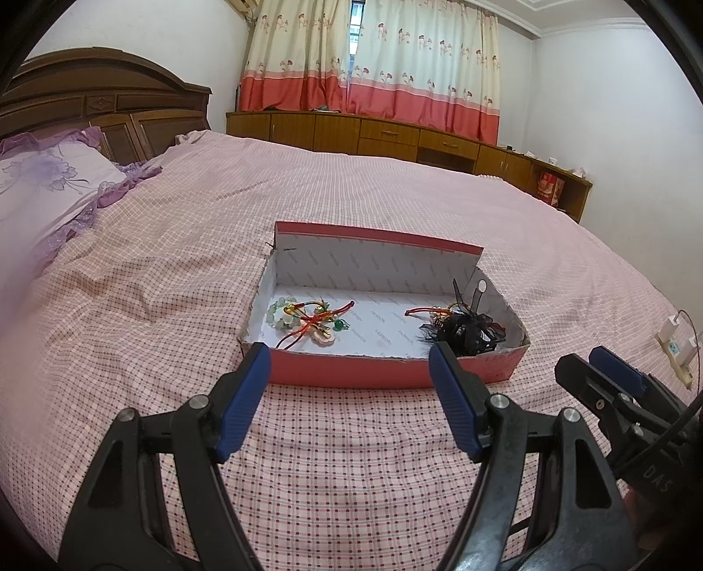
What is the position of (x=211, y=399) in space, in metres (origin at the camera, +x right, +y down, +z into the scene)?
(-0.042, 0.037, 0.070)

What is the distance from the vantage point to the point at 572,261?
0.526 meters

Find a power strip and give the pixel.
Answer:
(673, 348)

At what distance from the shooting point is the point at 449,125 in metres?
2.221

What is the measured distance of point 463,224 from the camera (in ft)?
1.973

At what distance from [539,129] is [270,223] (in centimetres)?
300.5

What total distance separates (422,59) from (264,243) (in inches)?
105.47

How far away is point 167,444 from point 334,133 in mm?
2304

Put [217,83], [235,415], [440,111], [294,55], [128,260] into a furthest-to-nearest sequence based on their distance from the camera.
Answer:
[440,111]
[294,55]
[217,83]
[128,260]
[235,415]

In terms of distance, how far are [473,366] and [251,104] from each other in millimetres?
2515

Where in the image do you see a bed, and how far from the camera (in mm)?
(351, 211), 580 mm

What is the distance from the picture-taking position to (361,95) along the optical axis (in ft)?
6.858

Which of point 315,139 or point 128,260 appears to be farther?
point 315,139

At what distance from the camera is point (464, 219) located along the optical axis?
24.99 inches

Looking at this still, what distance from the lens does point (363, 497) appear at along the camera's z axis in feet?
0.451

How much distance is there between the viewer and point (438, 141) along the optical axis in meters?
2.053

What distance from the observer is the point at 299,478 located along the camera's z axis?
14.6 centimetres

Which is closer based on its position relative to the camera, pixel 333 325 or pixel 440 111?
pixel 333 325

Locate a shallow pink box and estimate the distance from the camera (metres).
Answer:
(387, 374), 0.207 metres

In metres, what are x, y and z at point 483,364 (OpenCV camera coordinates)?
(0.122, 0.076, 0.214)
